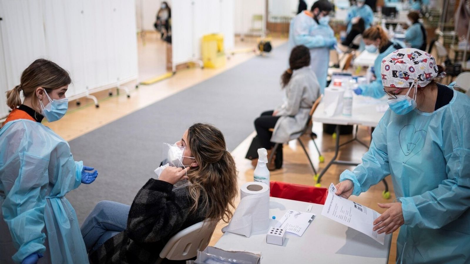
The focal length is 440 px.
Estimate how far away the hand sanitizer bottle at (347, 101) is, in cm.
399.6
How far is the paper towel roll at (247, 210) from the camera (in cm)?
207.2
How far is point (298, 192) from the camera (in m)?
2.707
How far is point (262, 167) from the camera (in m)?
2.326
